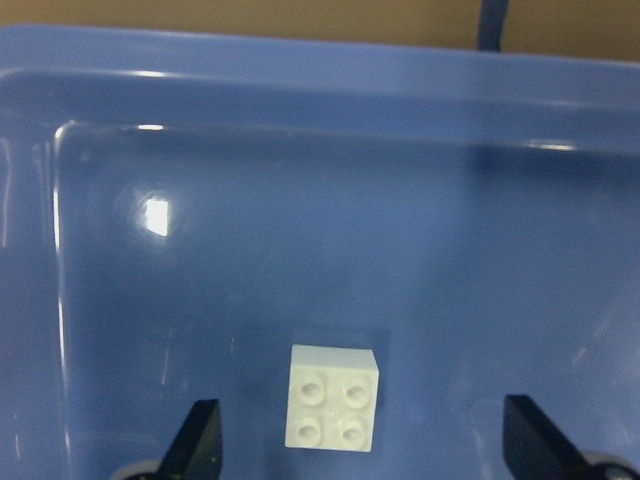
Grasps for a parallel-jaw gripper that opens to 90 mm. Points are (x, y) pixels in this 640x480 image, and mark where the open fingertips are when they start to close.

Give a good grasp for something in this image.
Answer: [[262, 387], [395, 392]]

